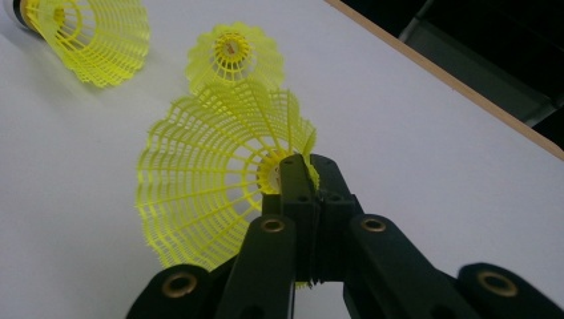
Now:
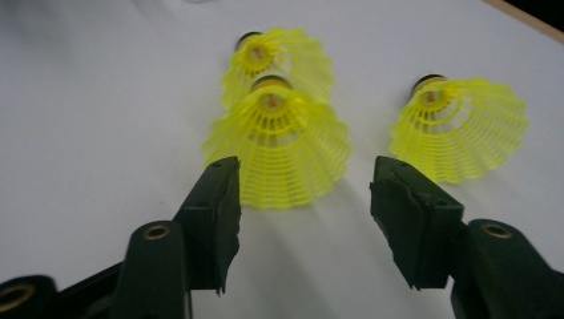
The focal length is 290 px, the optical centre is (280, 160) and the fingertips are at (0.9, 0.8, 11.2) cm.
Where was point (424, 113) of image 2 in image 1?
[227, 64]
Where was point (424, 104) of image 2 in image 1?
[227, 55]
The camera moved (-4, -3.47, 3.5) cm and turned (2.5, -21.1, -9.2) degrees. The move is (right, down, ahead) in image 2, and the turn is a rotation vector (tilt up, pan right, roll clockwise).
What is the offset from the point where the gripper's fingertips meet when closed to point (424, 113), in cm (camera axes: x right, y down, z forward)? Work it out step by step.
In image 1: (227, 64)
Lens distortion: small
Without the rotation = (227, 64) rotated by (-2.5, 21.1, 9.2) degrees = (350, 78)
Shift in x = 350 - 424 = -74 px
Pixels from centre = 350 - 280 = 70 px
Depth = (focal length × move right - pixels from centre × move ahead) / shift = (290 × (-4) - 70 × 3.5) / (-74) = (-1160 - 245) / (-74) = -1405 / (-74) = 19.0 cm
Right of the camera = (x - centre x) × depth / focal length = (424 - 280) × 19.0 / 290 = 9.4 cm
Down from the camera = (y - centre y) × depth / focal length = (113 - 160) × 19.0 / 290 = -3.1 cm
From the fingertips = (right, down, depth) - fingertips = (9.4, -3.1, 19.0) - (0.9, 0.8, 11.2) = (8.5, -3.9, 7.8) cm
Between the fingers? no
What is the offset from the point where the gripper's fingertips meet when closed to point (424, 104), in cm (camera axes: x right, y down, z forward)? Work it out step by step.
In image 1: (227, 55)
Lens distortion: small
Without the rotation = (227, 55) rotated by (-2.5, 21.1, 9.2) degrees = (351, 70)
Shift in x = 351 - 424 = -73 px
Pixels from centre = 351 - 280 = 71 px
Depth = (focal length × move right - pixels from centre × move ahead) / shift = (290 × (-4) - 71 × 3.5) / (-73) = (-1160 - 248.5) / (-73) = -1408.5 / (-73) = 19.3 cm
Right of the camera = (x - centre x) × depth / focal length = (424 - 280) × 19.3 / 290 = 9.6 cm
Down from the camera = (y - centre y) × depth / focal length = (104 - 160) × 19.3 / 290 = -3.7 cm
From the fingertips = (right, down, depth) - fingertips = (9.6, -3.7, 19.3) - (0.9, 0.8, 11.2) = (8.7, -4.5, 8.1) cm
Between the fingers? no
